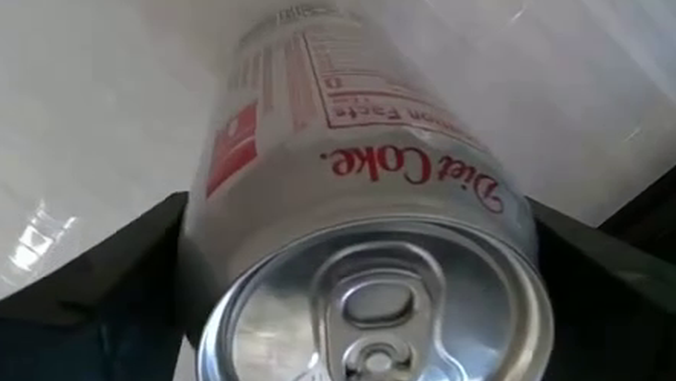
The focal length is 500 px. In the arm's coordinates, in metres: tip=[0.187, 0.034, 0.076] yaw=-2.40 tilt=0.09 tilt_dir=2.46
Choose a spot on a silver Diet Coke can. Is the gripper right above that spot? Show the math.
Silver Diet Coke can: pixel (357, 228)
Going straight down, the gripper lands at: (357, 217)
Offset right in the image ≈ -0.004 m
Offset up in the image ≈ 0.021 m (measured parallel to the ground, though from here the point appears below the landing spot)
Image right, in the arm's axes = (cos(yaw), sin(yaw)) = (cos(-2.40), sin(-2.40)) = (-0.737, -0.675)
Image up, in the arm's axes = (-sin(yaw), cos(yaw)) = (0.675, -0.737)
Move = offset right × image right + offset up × image up = -0.004 × (-0.737, -0.675) + 0.021 × (0.675, -0.737) = (0.017, -0.013) m
Target = tip + move = (0.187, 0.034) + (0.017, -0.013) = (0.204, 0.021) m
Distance to move = √(0.017² + (-0.013)²) = 0.021 m
Lined up (within 0.02 m)? 0.021 ≥ 0.02, so no
